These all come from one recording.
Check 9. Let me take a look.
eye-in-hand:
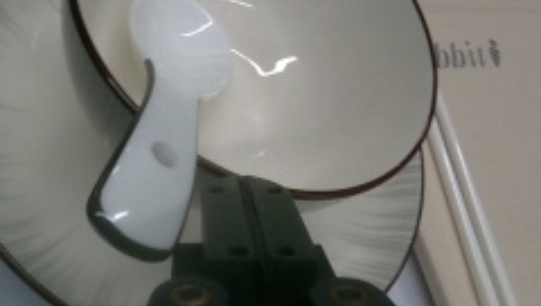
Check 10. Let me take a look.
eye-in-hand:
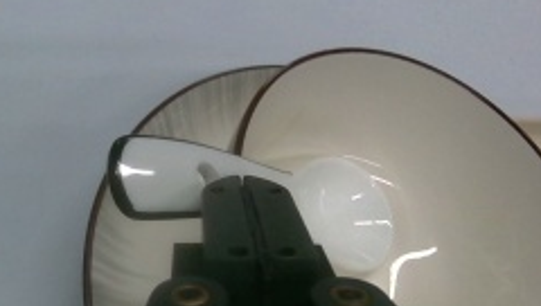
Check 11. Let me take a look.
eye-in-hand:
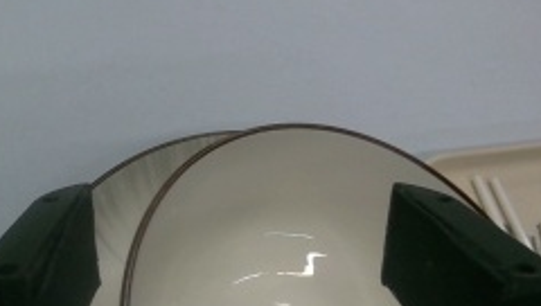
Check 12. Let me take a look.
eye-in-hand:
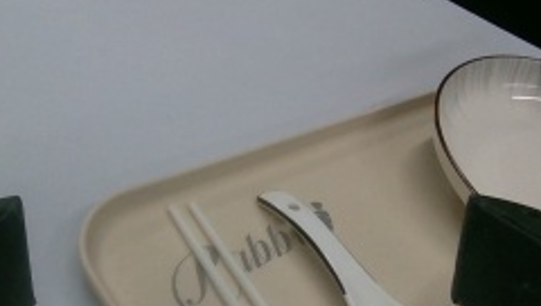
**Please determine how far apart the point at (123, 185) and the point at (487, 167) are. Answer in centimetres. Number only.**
22.6

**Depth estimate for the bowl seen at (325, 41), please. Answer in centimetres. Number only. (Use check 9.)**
19.0

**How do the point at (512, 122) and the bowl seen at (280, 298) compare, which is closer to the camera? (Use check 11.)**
bowl seen at (280, 298)

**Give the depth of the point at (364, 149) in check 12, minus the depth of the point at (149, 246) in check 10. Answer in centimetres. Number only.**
14.8

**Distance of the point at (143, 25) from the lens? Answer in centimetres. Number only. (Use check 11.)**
26.0

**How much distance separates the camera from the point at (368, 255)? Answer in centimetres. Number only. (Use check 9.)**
17.6

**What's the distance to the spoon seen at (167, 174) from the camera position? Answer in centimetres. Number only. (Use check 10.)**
12.0

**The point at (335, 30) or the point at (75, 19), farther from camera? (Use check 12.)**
point at (335, 30)

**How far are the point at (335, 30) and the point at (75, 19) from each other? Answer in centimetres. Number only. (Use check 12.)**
23.5

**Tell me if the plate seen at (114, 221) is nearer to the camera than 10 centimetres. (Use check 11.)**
no

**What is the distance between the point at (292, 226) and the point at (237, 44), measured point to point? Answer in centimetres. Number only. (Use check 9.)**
11.9

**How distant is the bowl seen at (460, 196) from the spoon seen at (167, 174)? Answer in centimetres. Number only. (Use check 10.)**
11.8

